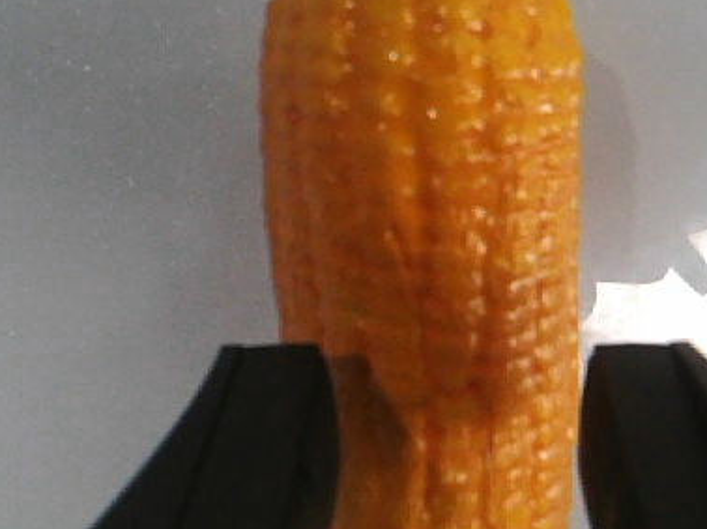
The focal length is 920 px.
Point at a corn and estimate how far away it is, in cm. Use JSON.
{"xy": [423, 57], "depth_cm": 11.7}
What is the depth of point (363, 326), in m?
0.12
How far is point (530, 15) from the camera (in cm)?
12.3
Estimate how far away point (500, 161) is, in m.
0.12
